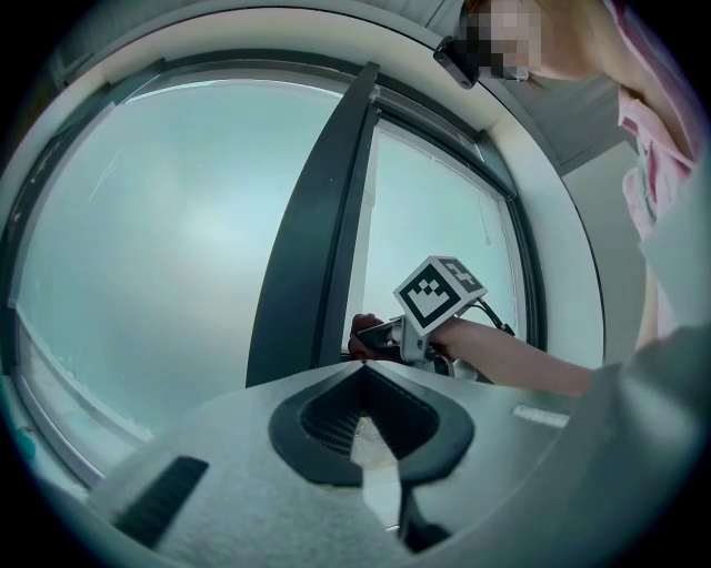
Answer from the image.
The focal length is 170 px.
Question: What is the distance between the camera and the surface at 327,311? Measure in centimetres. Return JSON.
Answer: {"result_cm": 23.8}

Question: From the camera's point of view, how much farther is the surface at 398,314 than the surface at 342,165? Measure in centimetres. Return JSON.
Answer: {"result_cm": 10.2}

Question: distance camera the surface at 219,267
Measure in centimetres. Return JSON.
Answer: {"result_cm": 25.1}

